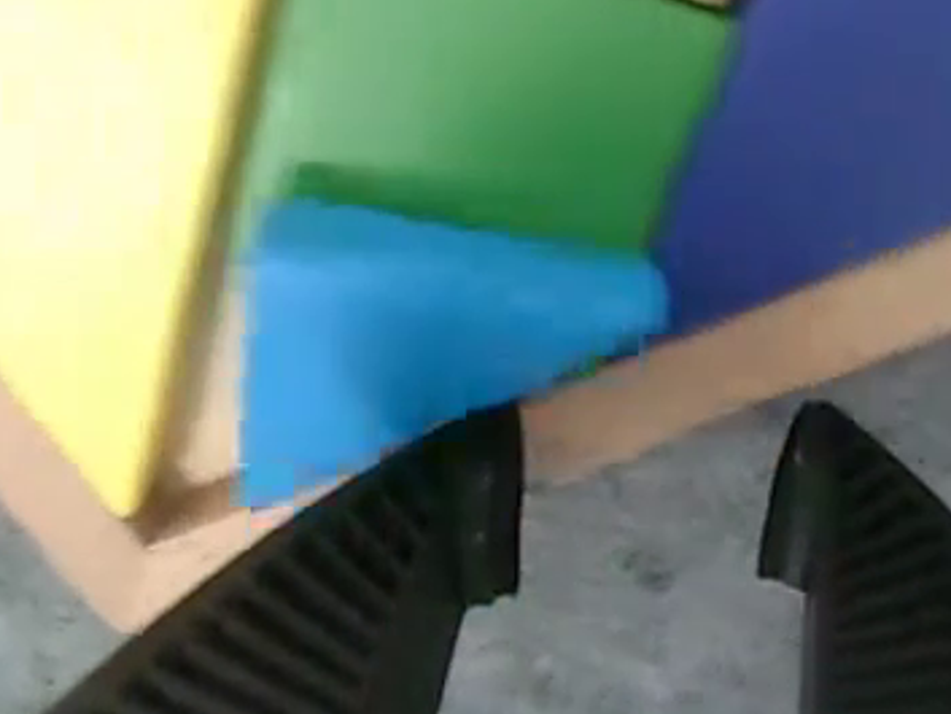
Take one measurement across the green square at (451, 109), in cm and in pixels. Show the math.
True span ≈ 3.7 cm
Endpoints: (263, 59), (674, 170)
Apparent span = √((674 − 263)² + (170 − 59)²) = 426 px
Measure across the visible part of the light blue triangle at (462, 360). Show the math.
True span ≈ 3.2 cm
Endpoints: (247, 351), (589, 366)
Apparent span = √((589 − 247)² + (366 − 351)²) = 342 px
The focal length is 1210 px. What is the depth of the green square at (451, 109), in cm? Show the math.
Distance = focal length × true span ÷ apparent span = 1210 × 3.7 ÷ 426 = 10.5 cm
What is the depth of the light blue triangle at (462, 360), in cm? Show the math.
Distance = focal length × true span ÷ apparent span = 1210 × 3.2 ÷ 342 = 11.3 cm
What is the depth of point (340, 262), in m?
0.107
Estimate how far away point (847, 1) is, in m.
0.101
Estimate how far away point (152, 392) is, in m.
0.119
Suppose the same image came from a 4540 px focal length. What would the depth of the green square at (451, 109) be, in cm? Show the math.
Distance = focal length × true span ÷ apparent span = 4540 × 3.7 ÷ 426 = 39.4 cm
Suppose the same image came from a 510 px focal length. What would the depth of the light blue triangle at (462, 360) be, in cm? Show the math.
Distance = focal length × true span ÷ apparent span = 510 × 3.2 ÷ 342 = 4.8 cm
